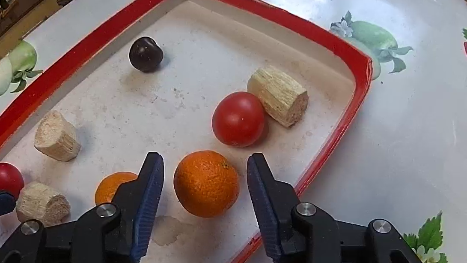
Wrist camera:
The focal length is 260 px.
[request] Viewed from the camera, which direction does the beige chunk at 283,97 move if it trades places with the orange at 107,188: left or right?
[reply] Left
[request] If the wrist camera were rolled a half turn about its viewing axis before the shot, which side of the orange at 107,188 would the beige chunk appear on, left or right?
[reply] Left
